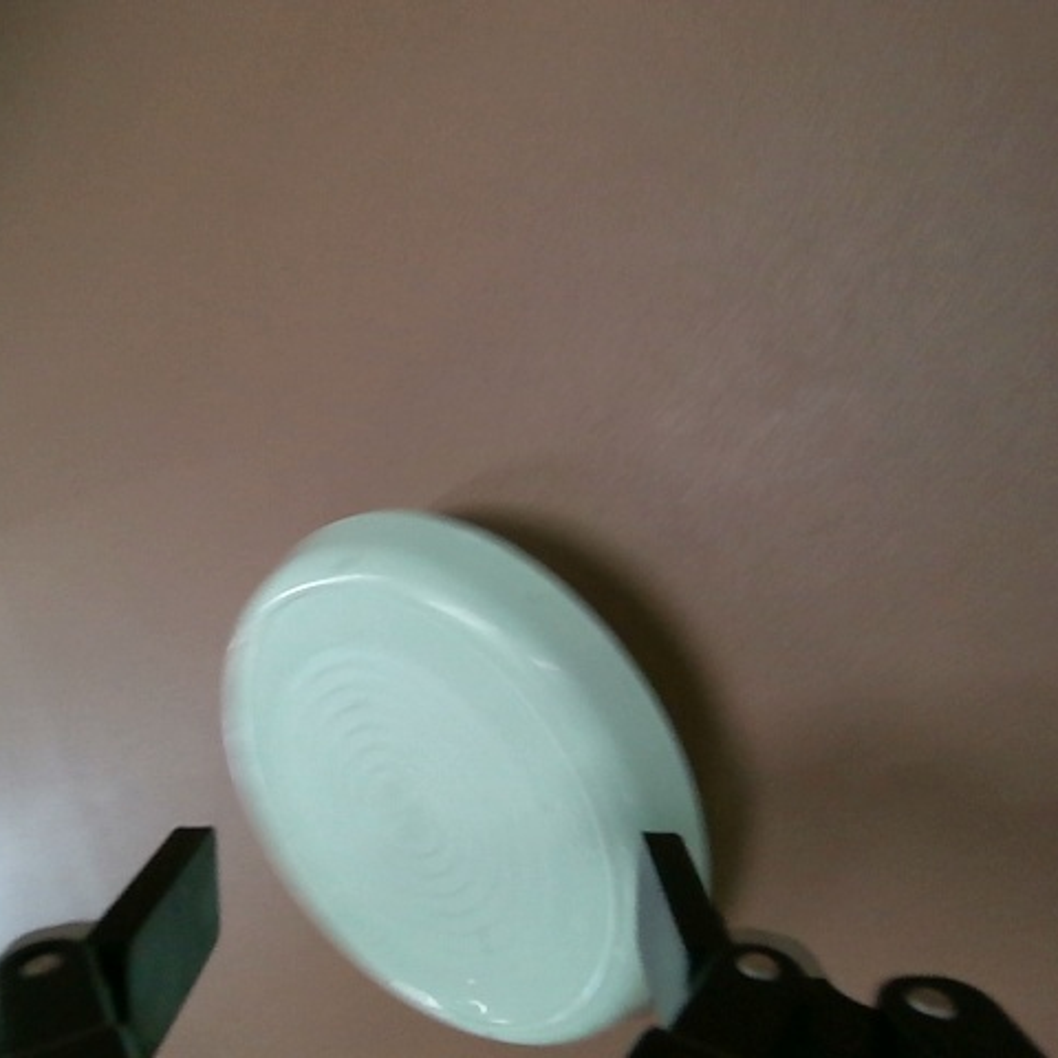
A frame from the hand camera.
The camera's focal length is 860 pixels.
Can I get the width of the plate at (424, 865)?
17.3 cm
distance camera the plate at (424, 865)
28.3 cm
